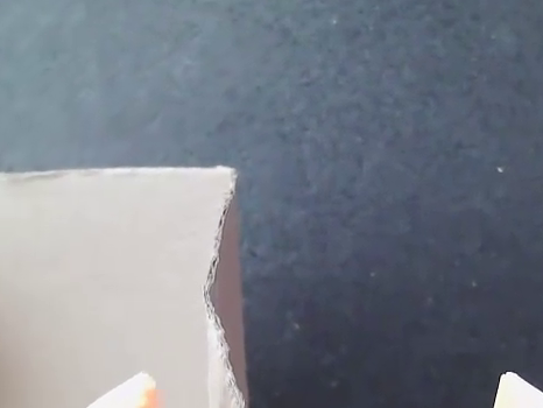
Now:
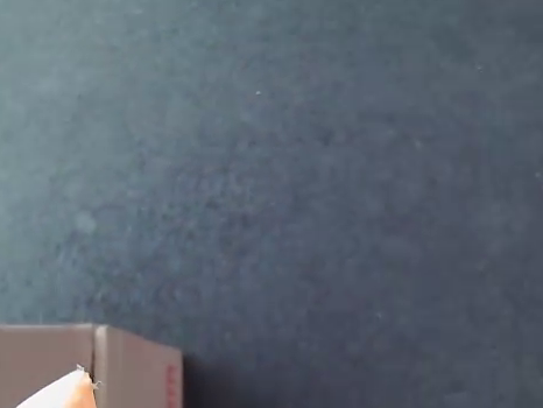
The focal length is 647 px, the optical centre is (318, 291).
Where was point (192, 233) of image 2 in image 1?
[386, 358]
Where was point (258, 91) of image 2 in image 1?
[499, 167]
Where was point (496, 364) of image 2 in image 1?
out of view
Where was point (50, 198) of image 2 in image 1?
hidden
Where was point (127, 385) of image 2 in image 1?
out of view
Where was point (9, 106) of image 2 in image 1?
[125, 80]
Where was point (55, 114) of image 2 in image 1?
[193, 112]
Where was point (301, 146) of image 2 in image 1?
out of view
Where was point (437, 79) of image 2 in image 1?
out of view
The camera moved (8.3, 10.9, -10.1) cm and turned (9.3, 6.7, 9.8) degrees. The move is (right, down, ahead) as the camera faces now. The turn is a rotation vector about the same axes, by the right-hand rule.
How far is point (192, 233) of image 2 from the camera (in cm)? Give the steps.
In image 1: (386, 358)
Lens distortion: small
Without the rotation = (386, 358) rotated by (-9.3, -6.7, -9.8) degrees = (331, 459)
Parallax in y = 459 − 233 = 226 px
Pixels from centre = 459 − 291 = 168 px
Depth = (focal length × move down − pixels from centre × move ahead) / parallax = (647 × 10.9 − 168 × (-10.1)) / 226 = (7052.3 − (-1696.8)) / 226 = 8749.1 / 226 = 38.7 cm
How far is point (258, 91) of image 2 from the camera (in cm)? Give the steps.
In image 1: (499, 167)
Lens distortion: too large to triangulate
Depth by eye ≈ 40.0 cm
